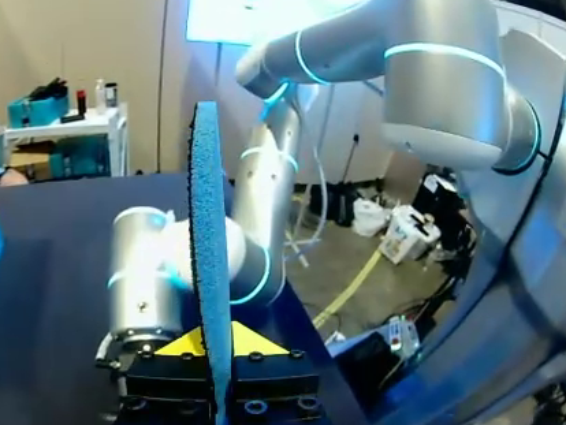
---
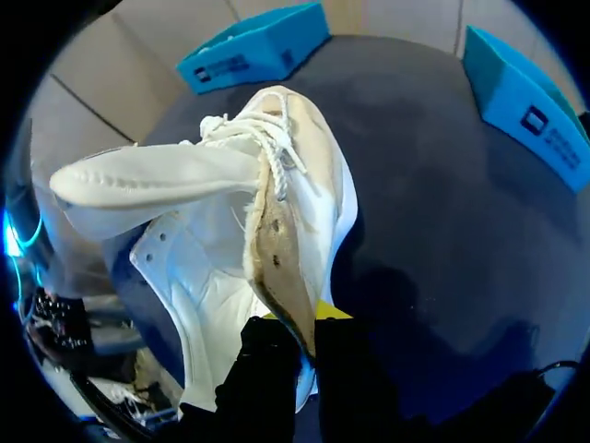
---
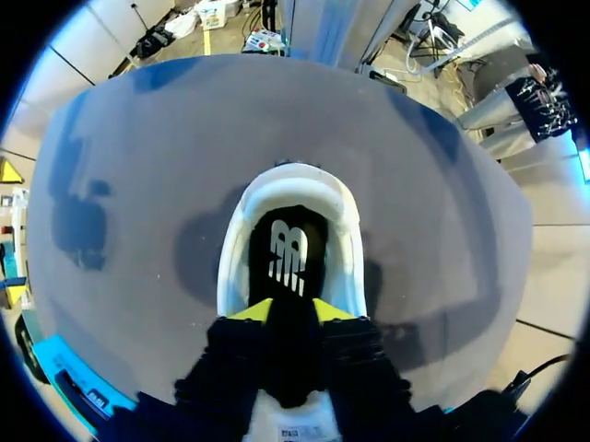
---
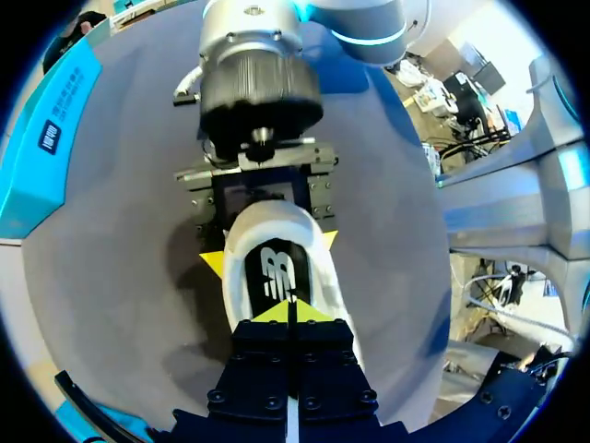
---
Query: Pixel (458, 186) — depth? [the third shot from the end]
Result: The estimated depth of pixel (458, 186) from the camera is 19 centimetres.
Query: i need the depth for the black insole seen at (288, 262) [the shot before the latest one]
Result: The estimated depth of the black insole seen at (288, 262) from the camera is 14 centimetres.
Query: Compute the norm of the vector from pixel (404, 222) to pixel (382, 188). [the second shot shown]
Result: Going straight from pixel (404, 222) to pixel (382, 188) covers 5 centimetres.
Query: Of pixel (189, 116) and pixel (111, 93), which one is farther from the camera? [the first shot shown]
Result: Comparing pixel (111, 93) with pixel (189, 116), the object at greater depth is pixel (189, 116).
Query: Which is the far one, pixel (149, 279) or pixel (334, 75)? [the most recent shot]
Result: Given pixel (149, 279) and pixel (334, 75), the farther one from the lens is pixel (334, 75).
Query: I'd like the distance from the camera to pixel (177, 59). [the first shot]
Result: The distance between the lens and pixel (177, 59) is 174 centimetres.
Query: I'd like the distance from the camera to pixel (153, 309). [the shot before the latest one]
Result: The scene depth at pixel (153, 309) is 18 centimetres.
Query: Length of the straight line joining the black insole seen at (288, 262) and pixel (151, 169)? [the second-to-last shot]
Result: From the black insole seen at (288, 262) to pixel (151, 169) it is 19 centimetres.
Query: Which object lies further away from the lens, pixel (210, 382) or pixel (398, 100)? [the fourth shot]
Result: Of the pair pixel (210, 382) and pixel (398, 100), the one farther out is pixel (398, 100).
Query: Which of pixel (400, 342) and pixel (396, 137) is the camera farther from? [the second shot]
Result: Of pixel (400, 342) and pixel (396, 137), the more remote from the camera is pixel (396, 137).
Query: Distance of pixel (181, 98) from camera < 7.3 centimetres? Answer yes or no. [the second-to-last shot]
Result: No.
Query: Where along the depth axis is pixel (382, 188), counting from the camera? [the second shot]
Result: The distance from the camera to pixel (382, 188) is 22 centimetres.
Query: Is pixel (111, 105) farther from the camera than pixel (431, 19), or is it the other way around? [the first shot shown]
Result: Of pixel (111, 105) and pixel (431, 19), the one with the larger depth is pixel (111, 105).
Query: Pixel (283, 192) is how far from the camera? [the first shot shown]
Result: Seen from the camera, pixel (283, 192) lies at a depth of 45 centimetres.
